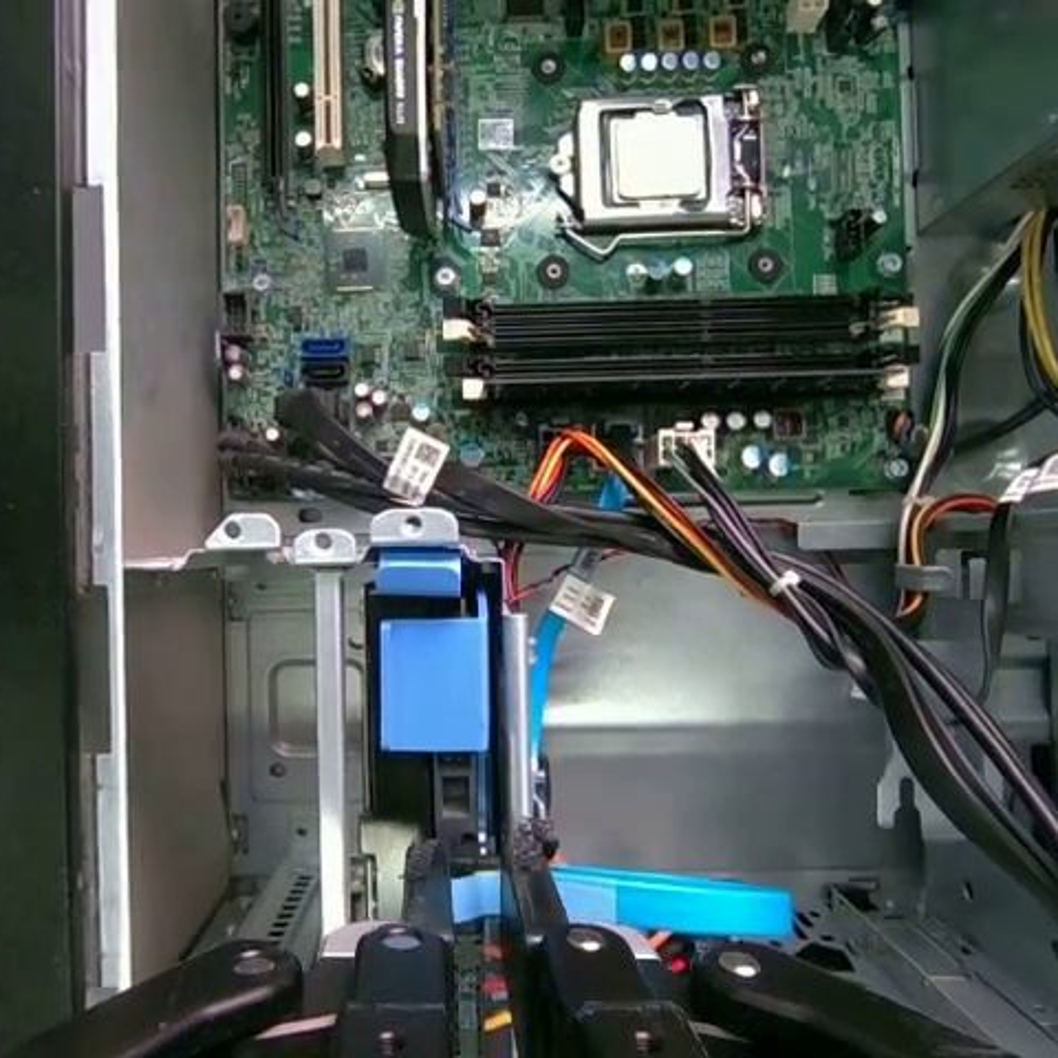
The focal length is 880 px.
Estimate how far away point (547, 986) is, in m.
0.105
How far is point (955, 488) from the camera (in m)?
0.310
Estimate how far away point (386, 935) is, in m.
0.115
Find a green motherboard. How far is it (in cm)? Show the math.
Pixel: (320, 265)
Opposite edges: (223, 246), (904, 246)
Apparent size = 904 - 223 = 681 px
True size ≈ 24.3 cm
Distance from the camera = focal length × true size / apparent size = 880 × 24.3 / 681 = 31.4 cm
